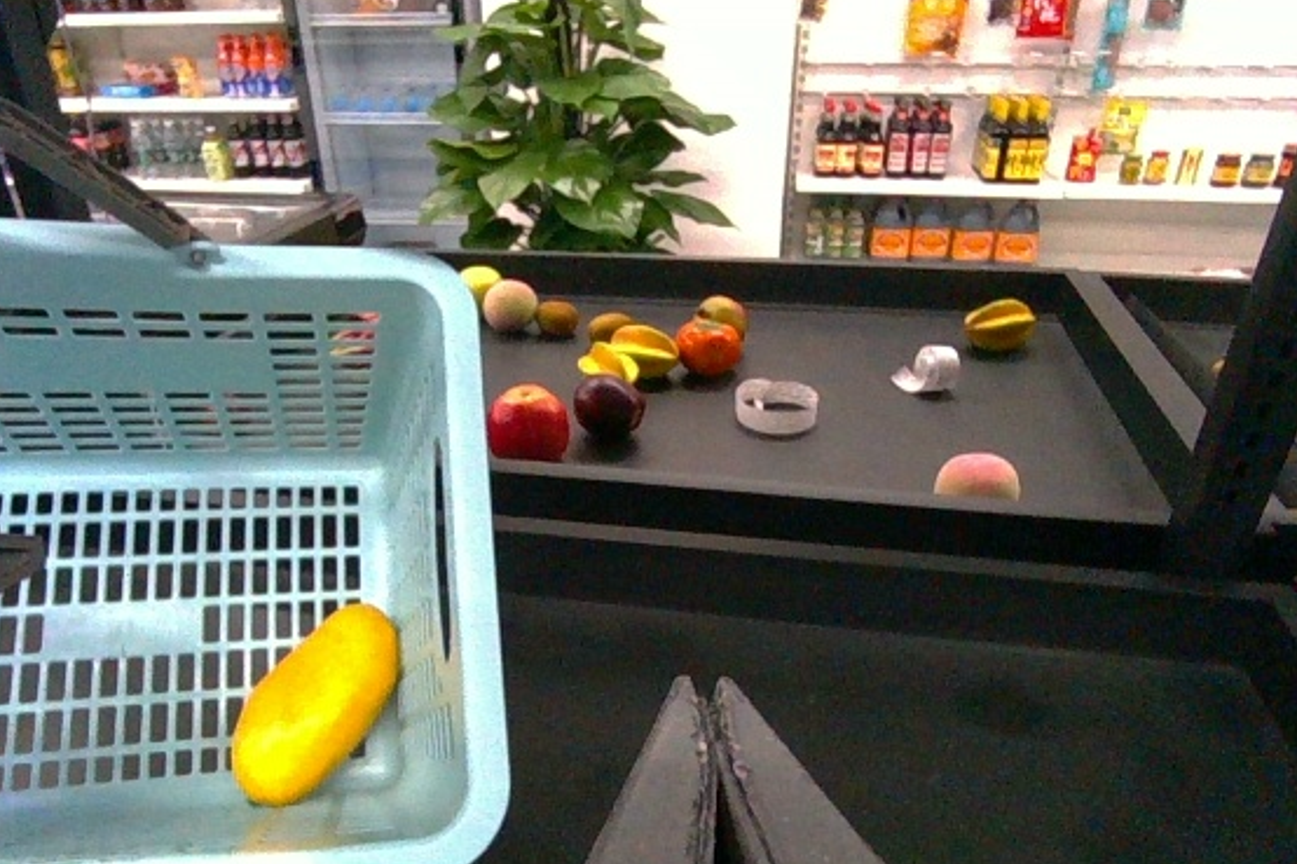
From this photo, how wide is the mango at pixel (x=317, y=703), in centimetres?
6.6 cm or so.
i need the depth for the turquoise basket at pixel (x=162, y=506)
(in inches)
I'd estimate 23.2 in.
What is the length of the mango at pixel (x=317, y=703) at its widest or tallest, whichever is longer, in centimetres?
About 11.7 cm, I think.
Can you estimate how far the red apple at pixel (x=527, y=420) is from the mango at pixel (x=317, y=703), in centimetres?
About 53.4 cm apart.
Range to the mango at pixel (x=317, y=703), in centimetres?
About 50.5 cm from the camera.
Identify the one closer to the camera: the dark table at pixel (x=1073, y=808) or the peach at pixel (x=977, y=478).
It's the dark table.
